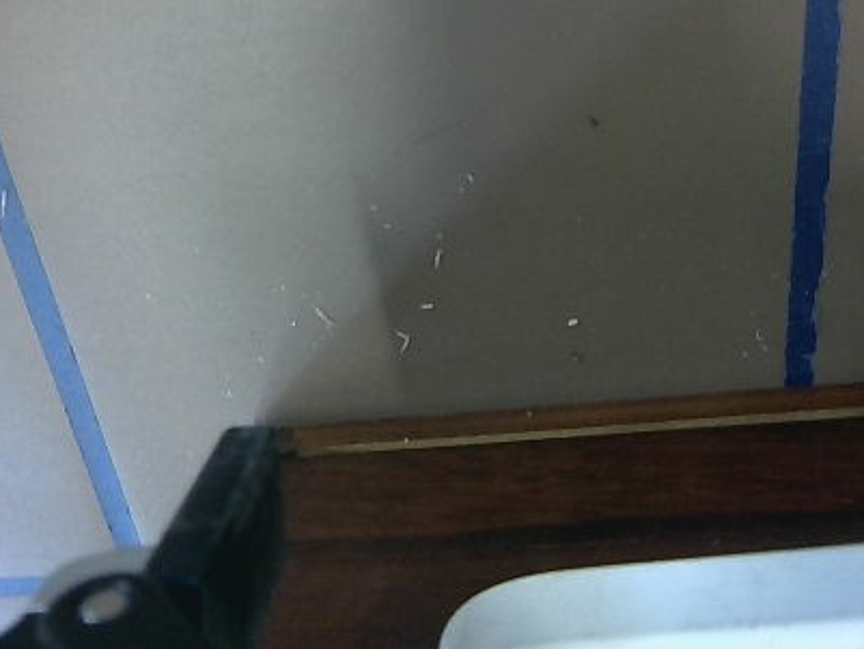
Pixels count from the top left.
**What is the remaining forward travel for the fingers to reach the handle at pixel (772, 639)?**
I'd say 42 mm.

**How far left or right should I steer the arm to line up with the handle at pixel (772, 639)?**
Should be 43 mm to the right.

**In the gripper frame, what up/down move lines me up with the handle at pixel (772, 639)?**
Move 67 mm down.

